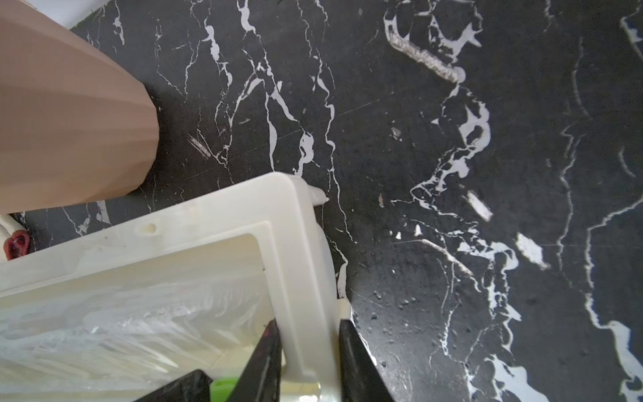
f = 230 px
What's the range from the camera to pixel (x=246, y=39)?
6.3 inches
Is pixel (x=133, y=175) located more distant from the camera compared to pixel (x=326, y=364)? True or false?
true
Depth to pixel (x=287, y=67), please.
6.0 inches
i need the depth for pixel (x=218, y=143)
6.7 inches
